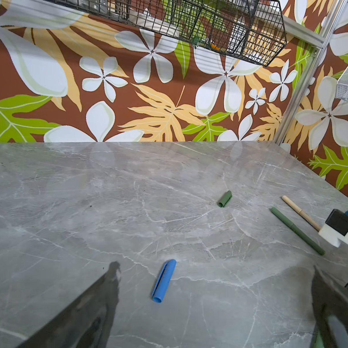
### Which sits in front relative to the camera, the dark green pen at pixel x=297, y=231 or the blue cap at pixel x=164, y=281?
the blue cap

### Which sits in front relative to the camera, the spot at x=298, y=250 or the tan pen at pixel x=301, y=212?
the spot at x=298, y=250

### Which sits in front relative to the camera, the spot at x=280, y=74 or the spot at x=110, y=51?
the spot at x=110, y=51

